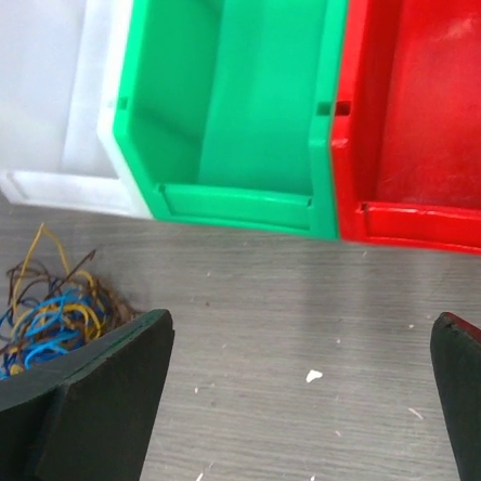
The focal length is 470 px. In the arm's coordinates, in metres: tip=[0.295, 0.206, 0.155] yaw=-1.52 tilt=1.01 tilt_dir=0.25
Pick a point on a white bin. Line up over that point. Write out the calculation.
White bin: at (43, 51)
Where the gripper would land: (373, 319)
Gap right in the picture ≈ -0.224 m
Gap up in the picture ≈ 0.190 m
Picture right, in the arm's axes = (cos(yaw), sin(yaw)) = (cos(-1.52), sin(-1.52)) = (0.051, -0.999)
Picture up, in the arm's axes = (-sin(yaw), cos(yaw)) = (0.999, 0.051)
Move = gap right · picture right + gap up · picture up = -0.224 · (0.051, -0.999) + 0.190 · (0.999, 0.051) = (0.178, 0.233) m
Target = tip + move = (0.295, 0.206) + (0.178, 0.233) = (0.473, 0.439) m
Length of the move = √(0.178² + 0.233²) = 0.293 m
Lined up before the move (within 0.02 m)? 0.293 ≥ 0.02, so no
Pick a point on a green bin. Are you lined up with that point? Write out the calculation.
Green bin: at (225, 107)
Where the gripper would land: (373, 319)
Gap right in the picture ≈ -0.096 m
Gap up in the picture ≈ 0.143 m
Picture right, in the arm's axes = (cos(yaw), sin(yaw)) = (cos(-1.52), sin(-1.52)) = (0.051, -0.999)
Picture up, in the arm's axes = (-sin(yaw), cos(yaw)) = (0.999, 0.051)
Move = gap right · picture right + gap up · picture up = -0.096 · (0.051, -0.999) + 0.143 · (0.999, 0.051) = (0.138, 0.103) m
Target = tip + move = (0.295, 0.206) + (0.138, 0.103) = (0.433, 0.309) m
Length of the move = √(0.138² + 0.103²) = 0.172 m
Lined up (within 0.02 m)? 0.172 ≥ 0.02, so no
